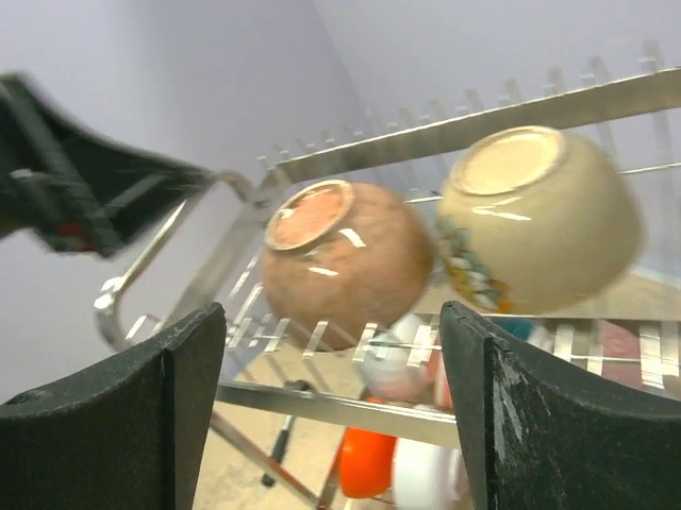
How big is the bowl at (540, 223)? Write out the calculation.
Real size: about 10.3 cm
Edge pixels: (502, 132), (567, 306)
Size in the image = sqrt((567 - 502)^2 + (306 - 132)^2) = 186 px
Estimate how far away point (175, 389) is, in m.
0.103
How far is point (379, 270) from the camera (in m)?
0.277
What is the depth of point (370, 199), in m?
0.297
